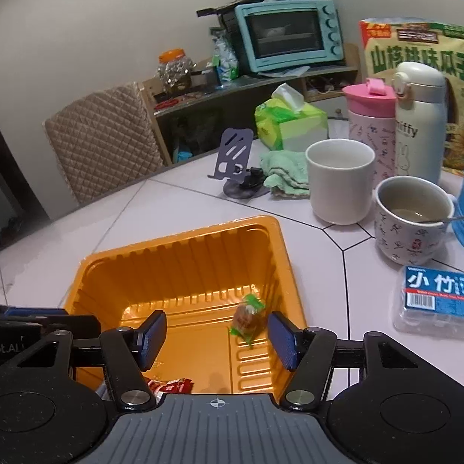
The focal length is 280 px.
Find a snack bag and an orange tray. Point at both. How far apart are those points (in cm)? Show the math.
Snack bag: pixel (248, 317), depth ≈ 23.9 cm
Orange tray: pixel (195, 276), depth ≈ 29.2 cm
Difference in the image plane ≈ 5.8 cm
Depth difference = 29.2 - 23.9 = 5.3 cm
Distance = sqrt(difference in the image plane^2 + depth difference^2) = sqrt(5.8^2 + 5.3^2) = 7.9 cm
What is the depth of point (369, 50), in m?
0.313
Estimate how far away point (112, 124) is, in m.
0.991
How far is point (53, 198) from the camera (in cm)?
133.1
